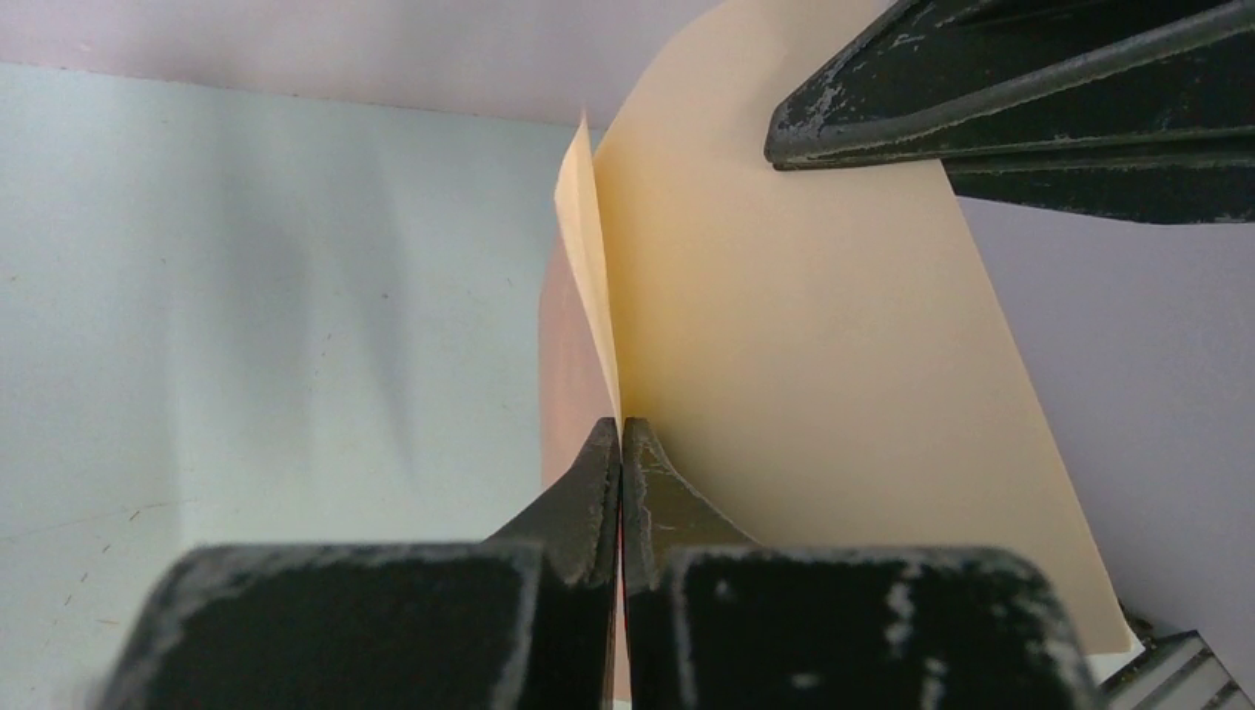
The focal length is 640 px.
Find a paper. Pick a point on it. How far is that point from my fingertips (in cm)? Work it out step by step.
Where the fingertips would meet: at (625, 437), depth: about 14.9 cm
Paper: at (825, 377), depth: about 11.6 cm
Forward = object depth - fingertip depth = 11.6 - 14.9 = -3.3 cm
Right of the fingertips: about 3.7 cm
Down from the fingertips: about -1.5 cm
Straight-line distance = sqrt(forward^2 + right^2 + down^2) = sqrt((-3.3)^2 + 3.7^2 + (-1.5)^2) = 5.2 cm
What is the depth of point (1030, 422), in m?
0.098
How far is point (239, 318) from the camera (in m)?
0.431
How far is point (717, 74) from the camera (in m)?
0.143
